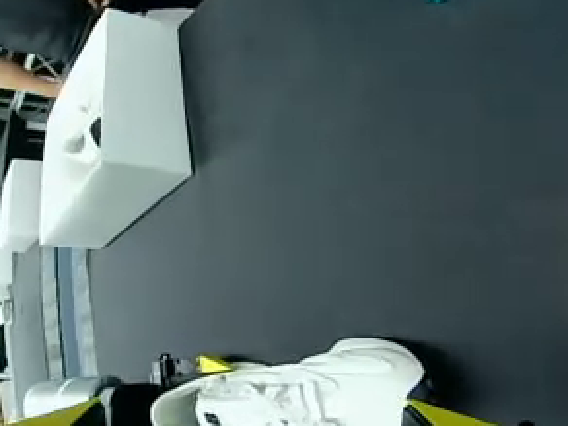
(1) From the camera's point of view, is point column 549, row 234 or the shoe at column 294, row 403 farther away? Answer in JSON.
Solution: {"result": "shoe at column 294, row 403"}
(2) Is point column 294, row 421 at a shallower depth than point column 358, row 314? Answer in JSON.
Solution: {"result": true}
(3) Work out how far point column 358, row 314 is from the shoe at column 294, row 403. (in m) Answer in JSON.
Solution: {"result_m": 0.10}
